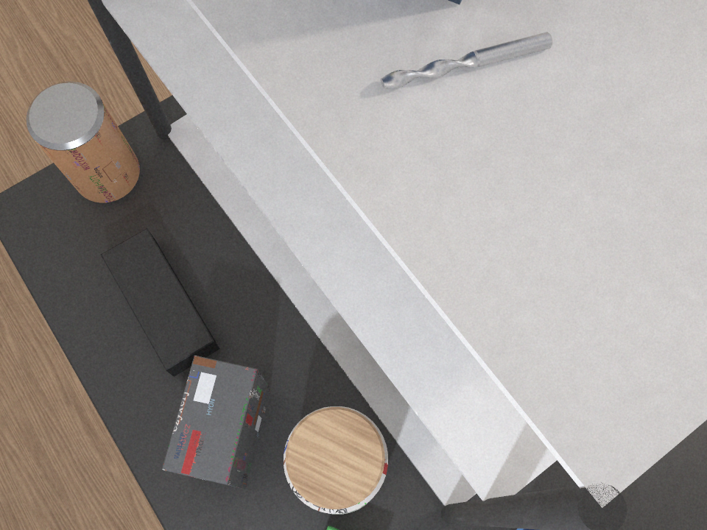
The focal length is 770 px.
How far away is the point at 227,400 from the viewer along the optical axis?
594 millimetres

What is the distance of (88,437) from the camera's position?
5.199 ft

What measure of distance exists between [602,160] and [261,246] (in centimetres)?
47.7

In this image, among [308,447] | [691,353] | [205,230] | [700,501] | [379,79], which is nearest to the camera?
[691,353]

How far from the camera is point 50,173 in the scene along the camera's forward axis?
0.77 meters

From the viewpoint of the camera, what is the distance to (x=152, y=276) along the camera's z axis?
696 millimetres

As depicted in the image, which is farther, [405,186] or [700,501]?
[700,501]

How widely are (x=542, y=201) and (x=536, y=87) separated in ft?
0.16

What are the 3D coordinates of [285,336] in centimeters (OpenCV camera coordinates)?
(-6.3, 6.7, 71.2)

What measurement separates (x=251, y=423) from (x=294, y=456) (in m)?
0.07

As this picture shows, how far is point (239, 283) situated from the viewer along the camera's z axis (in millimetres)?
728

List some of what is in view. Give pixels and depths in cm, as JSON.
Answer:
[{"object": "jar", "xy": [336, 460], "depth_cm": 56.5}, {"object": "block", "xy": [159, 302], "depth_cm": 68.8}]

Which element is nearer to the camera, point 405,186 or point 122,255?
point 405,186

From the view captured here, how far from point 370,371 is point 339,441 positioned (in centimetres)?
13.3

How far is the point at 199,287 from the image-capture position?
2.385 feet

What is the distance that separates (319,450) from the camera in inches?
22.32

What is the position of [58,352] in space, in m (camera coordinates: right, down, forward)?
(-0.632, 0.187, 1.641)

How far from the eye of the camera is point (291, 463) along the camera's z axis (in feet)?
1.85
